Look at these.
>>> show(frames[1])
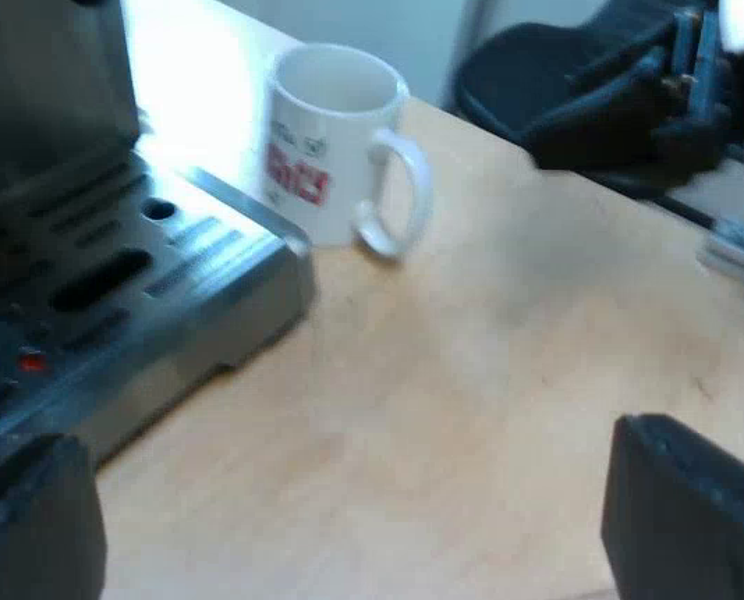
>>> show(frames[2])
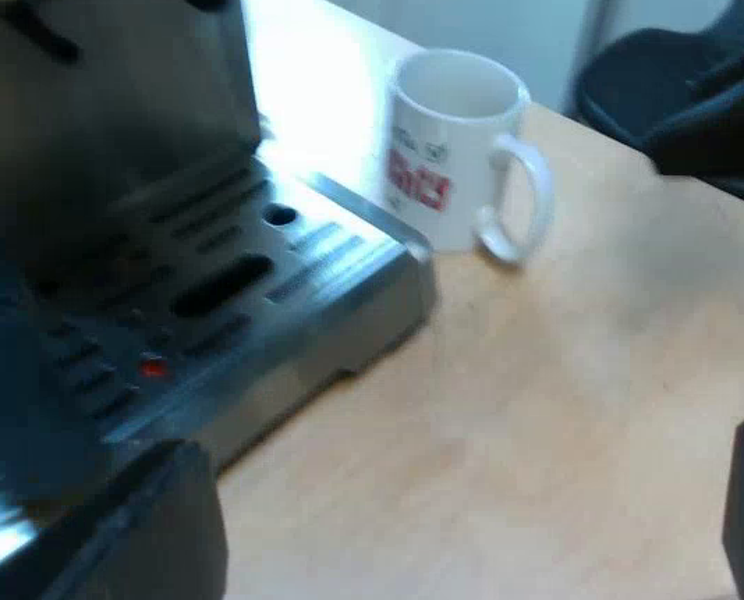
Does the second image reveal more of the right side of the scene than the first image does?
no
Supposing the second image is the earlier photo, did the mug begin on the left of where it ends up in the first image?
no
